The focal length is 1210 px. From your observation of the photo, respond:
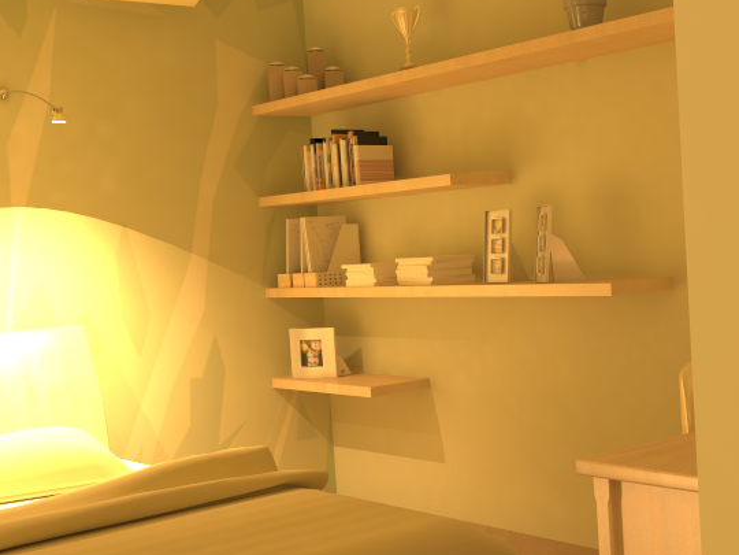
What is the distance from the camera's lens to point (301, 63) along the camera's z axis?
18.3 ft

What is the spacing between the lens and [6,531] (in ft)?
10.3

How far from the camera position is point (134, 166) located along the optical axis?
5.10 meters

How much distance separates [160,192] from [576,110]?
185cm

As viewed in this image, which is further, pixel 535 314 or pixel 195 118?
pixel 195 118

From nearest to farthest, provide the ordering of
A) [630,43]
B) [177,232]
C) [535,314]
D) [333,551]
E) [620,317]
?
[333,551] < [630,43] < [620,317] < [535,314] < [177,232]

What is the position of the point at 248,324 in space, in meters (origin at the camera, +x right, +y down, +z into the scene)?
(-0.52, 0.20, 5.39)

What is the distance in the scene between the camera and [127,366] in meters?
5.06

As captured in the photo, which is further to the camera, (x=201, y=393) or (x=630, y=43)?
(x=201, y=393)

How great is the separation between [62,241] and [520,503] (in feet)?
6.77

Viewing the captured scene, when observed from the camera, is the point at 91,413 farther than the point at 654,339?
Yes

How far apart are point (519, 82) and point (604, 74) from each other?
0.43 metres

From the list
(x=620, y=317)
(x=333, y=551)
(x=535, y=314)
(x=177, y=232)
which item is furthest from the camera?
(x=177, y=232)

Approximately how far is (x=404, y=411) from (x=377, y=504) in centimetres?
183

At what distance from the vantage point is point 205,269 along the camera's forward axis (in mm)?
5275

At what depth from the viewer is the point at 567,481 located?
439 cm

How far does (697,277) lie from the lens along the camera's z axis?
4.42ft

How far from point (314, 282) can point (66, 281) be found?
3.23ft

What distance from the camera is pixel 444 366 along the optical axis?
493cm

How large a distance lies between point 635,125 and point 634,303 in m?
0.60

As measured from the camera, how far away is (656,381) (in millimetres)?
4008

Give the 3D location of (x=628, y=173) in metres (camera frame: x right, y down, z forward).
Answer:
(0.88, -0.35, 4.05)

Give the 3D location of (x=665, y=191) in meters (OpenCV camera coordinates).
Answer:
(0.97, -0.28, 3.92)
